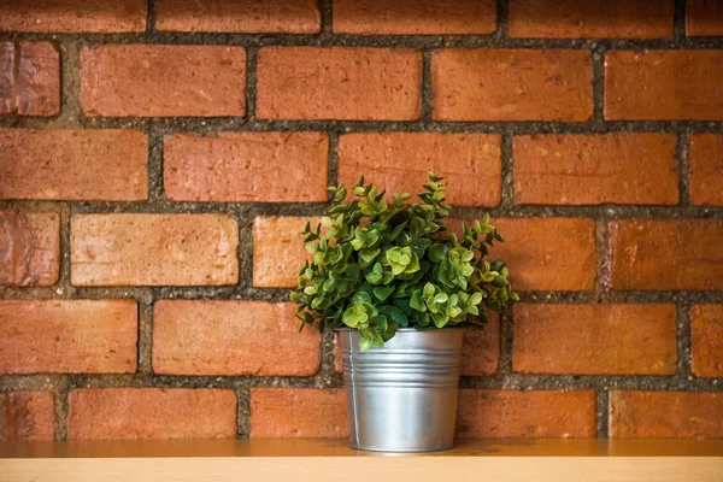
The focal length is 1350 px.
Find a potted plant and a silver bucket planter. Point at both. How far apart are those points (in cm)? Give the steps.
Potted plant: pixel (400, 310), depth ~ 118.9 cm
Silver bucket planter: pixel (403, 391), depth ~ 118.7 cm
Gap across the image ~ 7.1 cm
Depth gap = 118.9 - 118.7 = 0.2 cm
Distance = sqrt(gap across the image**2 + depth gap**2) = sqrt(7.1**2 + 0.2**2) = 7.1 cm
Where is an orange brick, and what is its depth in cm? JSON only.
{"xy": [151, 413], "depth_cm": 131.2}
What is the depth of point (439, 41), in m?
1.338
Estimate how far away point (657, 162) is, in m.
1.333
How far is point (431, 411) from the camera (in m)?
1.196
